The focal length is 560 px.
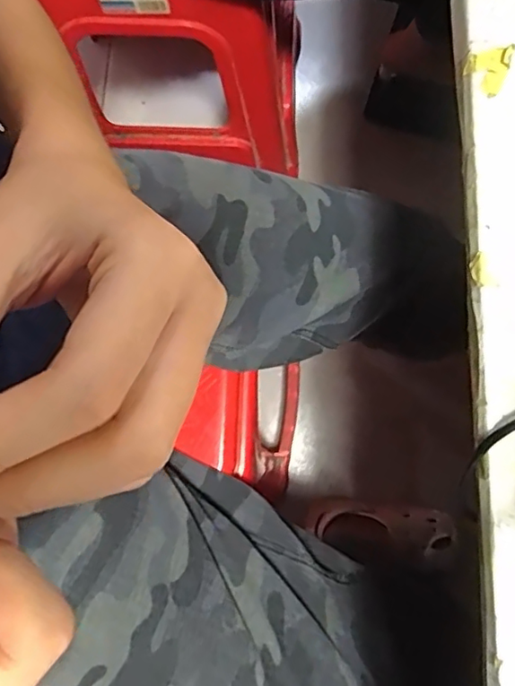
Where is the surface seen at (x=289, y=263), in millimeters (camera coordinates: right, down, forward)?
(28, -70, 471)

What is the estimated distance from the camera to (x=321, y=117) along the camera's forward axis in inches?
43.41

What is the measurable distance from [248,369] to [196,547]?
16.8 cm

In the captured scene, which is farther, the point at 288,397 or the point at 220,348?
the point at 288,397

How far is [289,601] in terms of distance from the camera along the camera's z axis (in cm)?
46.1

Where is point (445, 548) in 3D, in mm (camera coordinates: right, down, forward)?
(288, 307, 866)

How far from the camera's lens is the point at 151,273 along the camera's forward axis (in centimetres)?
12.5

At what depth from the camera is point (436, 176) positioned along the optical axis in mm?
1023

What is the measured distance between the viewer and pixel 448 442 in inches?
36.82

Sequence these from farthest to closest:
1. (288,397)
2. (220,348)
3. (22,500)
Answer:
(288,397), (220,348), (22,500)

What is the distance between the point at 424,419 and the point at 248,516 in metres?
0.525

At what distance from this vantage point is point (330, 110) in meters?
1.086

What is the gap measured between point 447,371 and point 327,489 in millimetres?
285

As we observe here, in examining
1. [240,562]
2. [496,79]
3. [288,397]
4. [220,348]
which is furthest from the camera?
[288,397]

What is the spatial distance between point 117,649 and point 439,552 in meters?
0.588

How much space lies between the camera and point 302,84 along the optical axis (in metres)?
1.088

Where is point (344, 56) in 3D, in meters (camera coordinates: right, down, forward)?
(0.168, -0.551, 1.012)

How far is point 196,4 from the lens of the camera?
612mm

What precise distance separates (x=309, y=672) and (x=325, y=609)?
0.054m

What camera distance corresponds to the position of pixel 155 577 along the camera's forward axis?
43.6cm

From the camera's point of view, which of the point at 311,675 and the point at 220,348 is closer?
the point at 311,675

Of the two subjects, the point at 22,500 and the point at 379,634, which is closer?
the point at 22,500

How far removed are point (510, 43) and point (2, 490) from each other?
0.296m
